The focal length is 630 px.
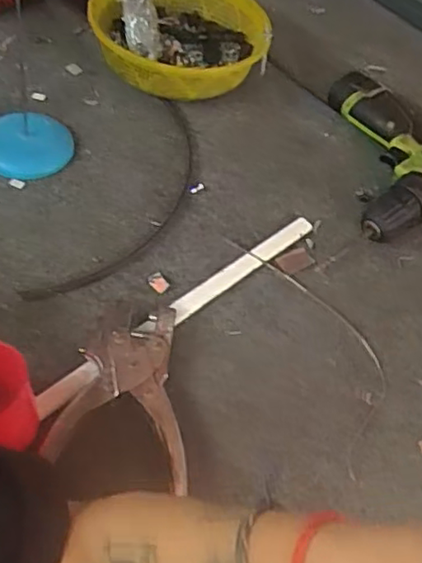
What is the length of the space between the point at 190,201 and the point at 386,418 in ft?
0.82

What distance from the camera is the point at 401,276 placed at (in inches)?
22.62

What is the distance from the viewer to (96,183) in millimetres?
579

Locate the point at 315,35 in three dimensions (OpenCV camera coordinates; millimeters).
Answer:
(138, -325, 814)

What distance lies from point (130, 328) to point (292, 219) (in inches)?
8.05

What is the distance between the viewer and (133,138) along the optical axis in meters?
0.61

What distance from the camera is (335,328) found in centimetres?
53.2

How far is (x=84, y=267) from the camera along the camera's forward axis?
522 millimetres

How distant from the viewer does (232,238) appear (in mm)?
567

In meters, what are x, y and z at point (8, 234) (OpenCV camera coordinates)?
(-0.168, -0.039, 0.525)

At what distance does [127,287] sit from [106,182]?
0.388ft

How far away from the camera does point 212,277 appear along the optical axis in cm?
53.5

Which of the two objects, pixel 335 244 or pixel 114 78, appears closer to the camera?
pixel 335 244

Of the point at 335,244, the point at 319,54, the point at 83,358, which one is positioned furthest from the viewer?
the point at 319,54

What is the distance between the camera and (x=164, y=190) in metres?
0.58

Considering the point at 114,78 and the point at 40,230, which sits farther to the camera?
the point at 114,78

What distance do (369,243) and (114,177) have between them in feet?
0.80

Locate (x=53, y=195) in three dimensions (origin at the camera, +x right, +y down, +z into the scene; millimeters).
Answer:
(-141, -77, 560)

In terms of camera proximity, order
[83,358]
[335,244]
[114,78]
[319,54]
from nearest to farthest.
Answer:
1. [83,358]
2. [335,244]
3. [114,78]
4. [319,54]

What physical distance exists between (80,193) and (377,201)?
28.1cm

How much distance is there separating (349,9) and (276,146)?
1.112ft

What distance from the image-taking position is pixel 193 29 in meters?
0.70

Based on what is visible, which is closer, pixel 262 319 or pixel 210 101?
pixel 262 319
